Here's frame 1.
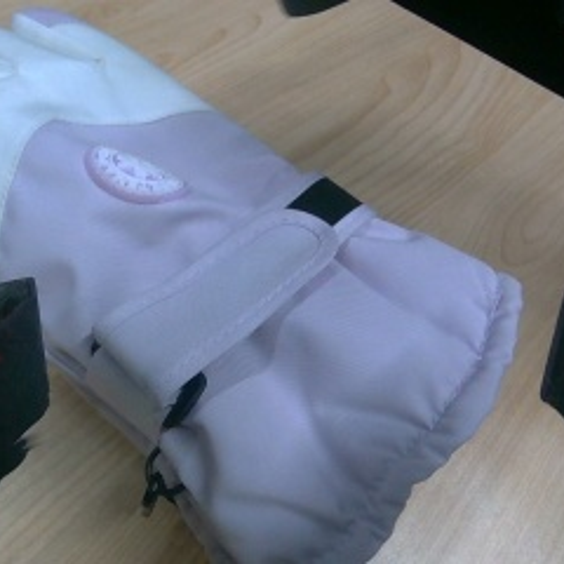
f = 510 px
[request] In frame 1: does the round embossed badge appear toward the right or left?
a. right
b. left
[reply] b
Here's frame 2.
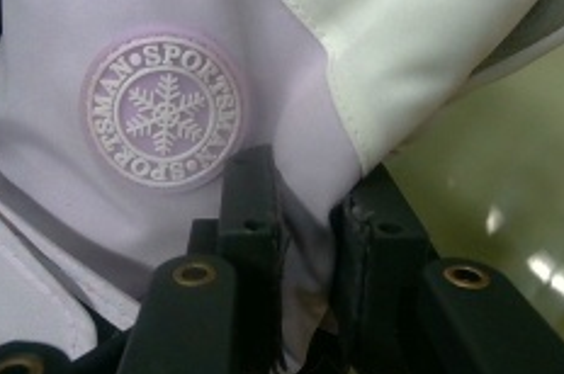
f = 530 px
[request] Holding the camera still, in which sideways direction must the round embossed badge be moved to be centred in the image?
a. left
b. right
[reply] b
